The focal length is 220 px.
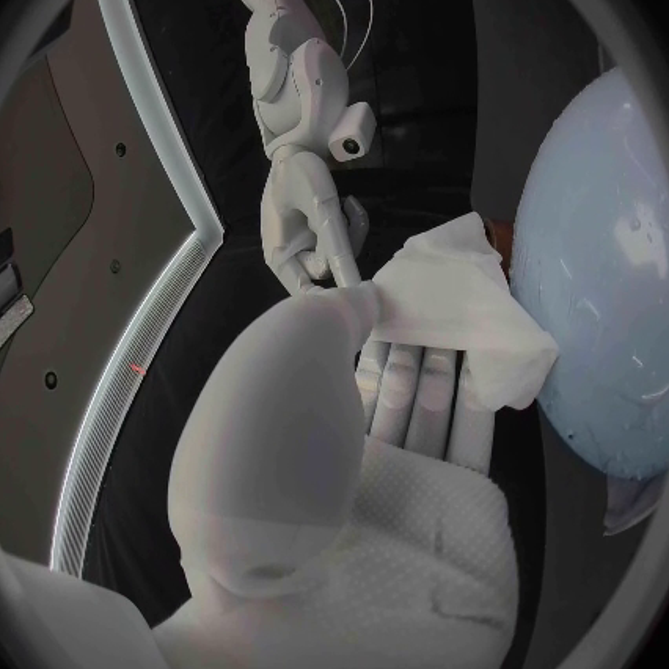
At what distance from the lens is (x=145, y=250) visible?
932mm

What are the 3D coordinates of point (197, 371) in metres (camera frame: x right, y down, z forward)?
(-0.735, 0.161, 0.994)

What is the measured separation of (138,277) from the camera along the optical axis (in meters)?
0.930

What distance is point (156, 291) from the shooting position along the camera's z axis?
1062 millimetres

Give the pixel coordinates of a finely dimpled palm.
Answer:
(431, 566)

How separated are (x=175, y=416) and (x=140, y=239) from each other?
0.856 metres

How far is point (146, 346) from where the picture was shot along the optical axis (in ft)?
3.480

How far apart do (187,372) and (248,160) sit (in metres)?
1.036

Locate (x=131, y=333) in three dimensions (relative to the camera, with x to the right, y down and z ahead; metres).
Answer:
(-1.244, 0.001, 0.943)

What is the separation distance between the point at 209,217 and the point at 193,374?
0.951m

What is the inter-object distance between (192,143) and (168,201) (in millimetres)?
357

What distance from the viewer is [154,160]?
0.818 metres

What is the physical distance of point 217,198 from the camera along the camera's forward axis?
129.5 centimetres

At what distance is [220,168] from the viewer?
43.32 inches

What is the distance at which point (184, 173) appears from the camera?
3.395 ft
